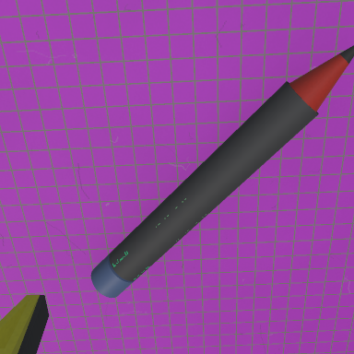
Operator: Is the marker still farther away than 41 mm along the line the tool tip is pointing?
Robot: yes
